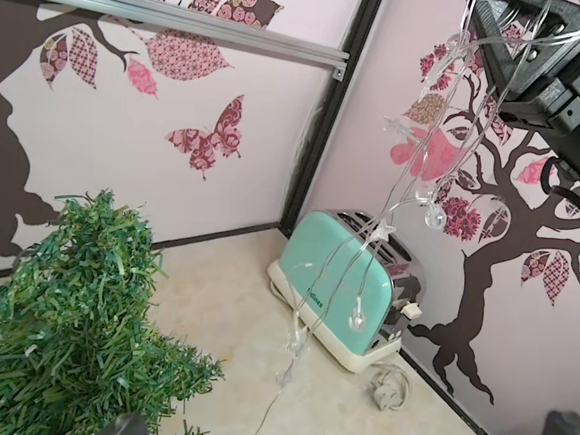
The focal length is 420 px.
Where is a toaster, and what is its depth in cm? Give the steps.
Pixel: (330, 233)
Edges: (295, 228), (402, 334)
Span in the image = sqrt((402 - 295)^2 + (334 - 228)^2) = 151 px
Physical span: about 28.2 cm
Distance = focal length * physical span / span in the image = 420 * 28.2 / 151 = 78.4 cm
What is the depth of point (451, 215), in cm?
87.0
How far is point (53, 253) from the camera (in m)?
0.197
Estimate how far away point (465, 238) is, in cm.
85.5
